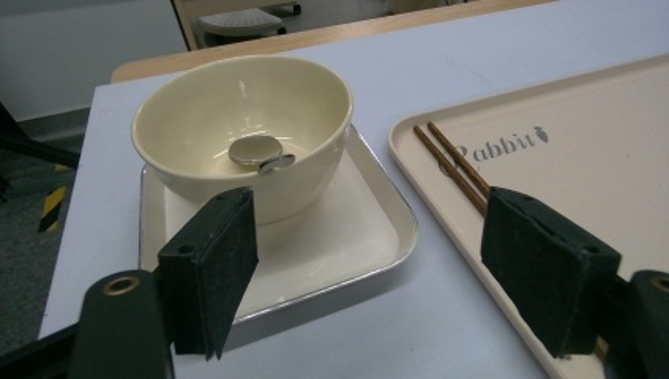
**Question:** Camera distance of the spoon at (257,150)? Use a full sentence.
**Answer:** From the lens, the spoon at (257,150) is about 23.2 cm away.

**Question:** Which has the lower depth value, the square plate at (347,243) or the bowl at (240,131)? Use a full sentence.
**Answer:** Between the square plate at (347,243) and the bowl at (240,131), the lens is nearest to the square plate.

**Question:** Depth reading at the point at (41,229)? Use a full sentence.
**Answer:** Measured from the camera, the point at (41,229) is 98.0 cm away.

**Question:** Determine whether the point at (589,289) is positioned at a distance of less than 3.1 cm from the camera.
**Answer:** no

**Question:** How far away from the viewer does the point at (500,81) sit? Use a full sentence.
**Answer:** Judging by eye, the point at (500,81) is 32.8 cm from the camera.

